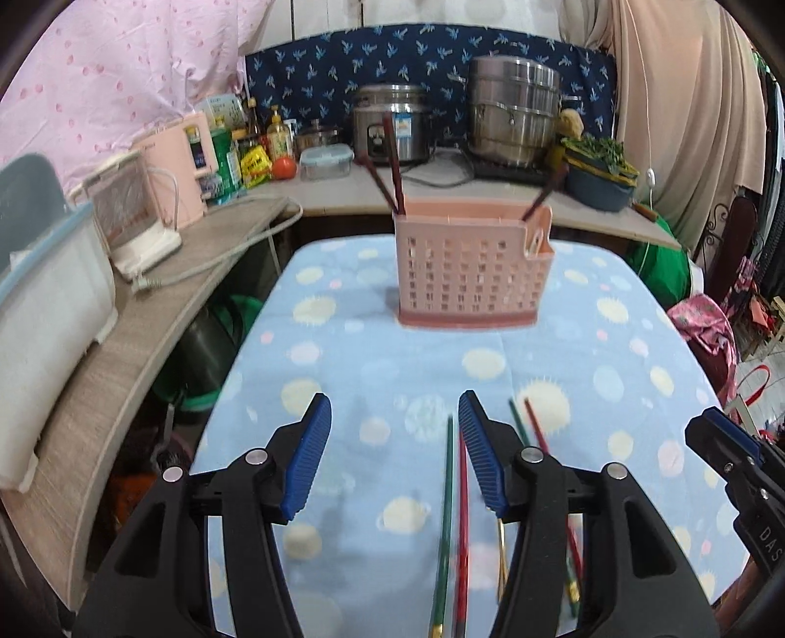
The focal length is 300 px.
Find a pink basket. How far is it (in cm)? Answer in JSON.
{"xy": [470, 265], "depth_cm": 31.2}
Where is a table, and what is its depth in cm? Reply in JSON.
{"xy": [613, 343], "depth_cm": 33.1}
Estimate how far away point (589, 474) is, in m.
0.07
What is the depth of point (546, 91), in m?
0.54
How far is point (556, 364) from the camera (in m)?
0.32
